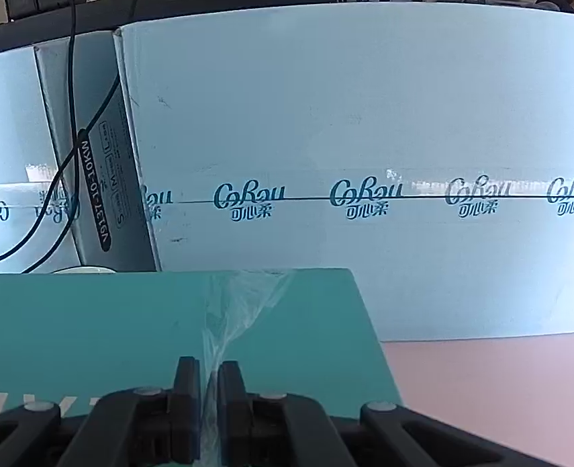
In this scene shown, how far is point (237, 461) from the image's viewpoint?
0.301 feet

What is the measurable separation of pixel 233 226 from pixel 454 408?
221 millimetres

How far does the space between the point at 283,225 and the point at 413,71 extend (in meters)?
0.149

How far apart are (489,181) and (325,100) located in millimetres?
135

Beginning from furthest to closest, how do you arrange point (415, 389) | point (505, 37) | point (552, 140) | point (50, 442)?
point (415, 389) > point (552, 140) > point (505, 37) > point (50, 442)

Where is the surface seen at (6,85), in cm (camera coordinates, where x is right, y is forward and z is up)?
(-22.1, 34.4, 12.3)

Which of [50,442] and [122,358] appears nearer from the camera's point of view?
[50,442]

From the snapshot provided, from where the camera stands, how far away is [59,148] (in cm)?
36.8

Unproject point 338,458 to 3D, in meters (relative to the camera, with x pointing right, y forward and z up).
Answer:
(0.009, 0.070, -0.034)

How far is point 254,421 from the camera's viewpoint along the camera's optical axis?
0.309ft

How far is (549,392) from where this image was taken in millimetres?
352

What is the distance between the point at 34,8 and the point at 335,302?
0.446 m

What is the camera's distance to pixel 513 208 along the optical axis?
360 millimetres

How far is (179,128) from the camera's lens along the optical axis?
13.79 inches

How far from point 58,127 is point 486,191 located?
1.099 ft

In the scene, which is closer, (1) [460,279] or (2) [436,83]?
(2) [436,83]

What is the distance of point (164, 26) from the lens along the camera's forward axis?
0.319m

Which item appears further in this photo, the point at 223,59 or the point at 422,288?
the point at 422,288

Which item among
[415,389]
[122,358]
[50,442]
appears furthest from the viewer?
[415,389]

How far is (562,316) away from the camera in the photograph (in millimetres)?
402

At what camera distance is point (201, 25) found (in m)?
0.318

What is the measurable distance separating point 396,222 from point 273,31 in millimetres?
163

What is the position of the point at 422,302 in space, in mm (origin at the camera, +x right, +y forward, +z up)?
(113, 402, -56)
